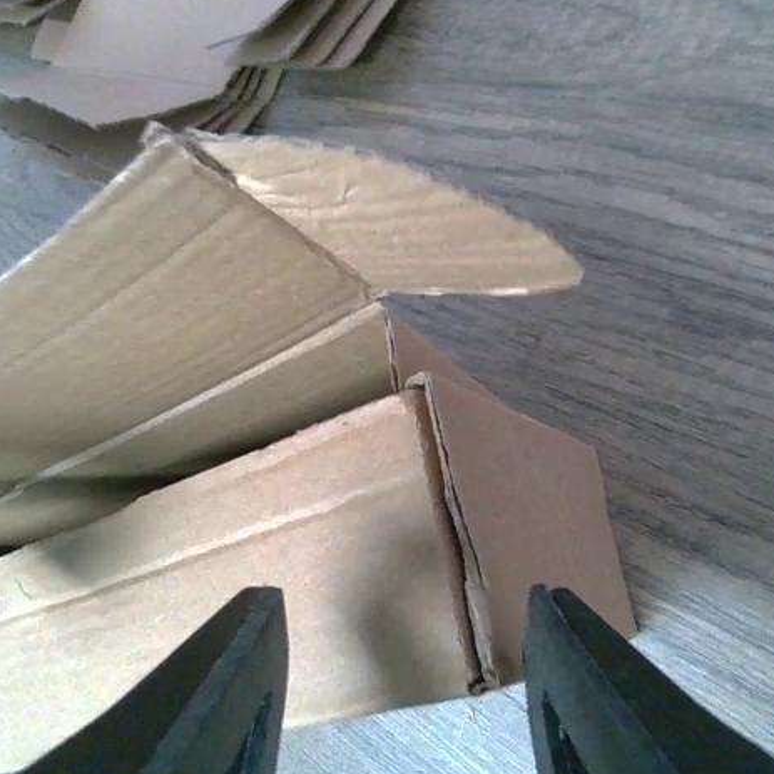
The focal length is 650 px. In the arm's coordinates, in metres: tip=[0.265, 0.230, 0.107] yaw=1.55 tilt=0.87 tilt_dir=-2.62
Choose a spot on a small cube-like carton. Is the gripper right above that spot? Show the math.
Small cube-like carton: at (184, 410)
Going straight down, the gripper lands at: (420, 623)
Error right in the picture ≈ -0.057 m
Error up in the picture ≈ 0.040 m
Picture right, in the arm's axes = (cos(yaw), sin(yaw)) = (cos(1.55), sin(1.55)) = (0.021, 1.000)
Picture up, in the arm's axes = (-sin(yaw), cos(yaw)) = (-1.000, 0.021)
Move = error right × picture right + error up × picture up = -0.057 × (0.021, 1.000) + 0.040 × (-1.000, 0.021) = (-0.041, -0.056) m
Target = tip + move = (0.265, 0.230) + (-0.041, -0.056) = (0.224, 0.174) m
Length of the move = √((-0.041)² + (-0.056)²) = 0.069 m
Lined up (within 0.02 m)? 0.069 ≥ 0.02, so no
